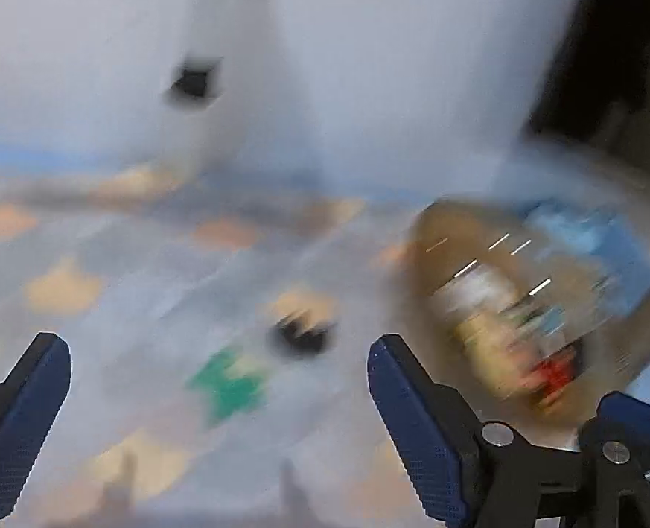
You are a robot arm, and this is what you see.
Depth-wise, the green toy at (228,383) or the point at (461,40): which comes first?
The green toy at (228,383).
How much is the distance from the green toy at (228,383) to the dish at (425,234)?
That's roughly 22.3 cm.
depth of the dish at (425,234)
Its depth is about 41.8 cm.
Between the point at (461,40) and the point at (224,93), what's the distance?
Around 26.9 cm.
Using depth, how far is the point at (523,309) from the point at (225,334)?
Looks like 31.9 cm.
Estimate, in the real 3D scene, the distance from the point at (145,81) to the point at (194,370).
I'd say 27.4 cm.
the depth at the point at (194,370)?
It's 30.0 cm away.
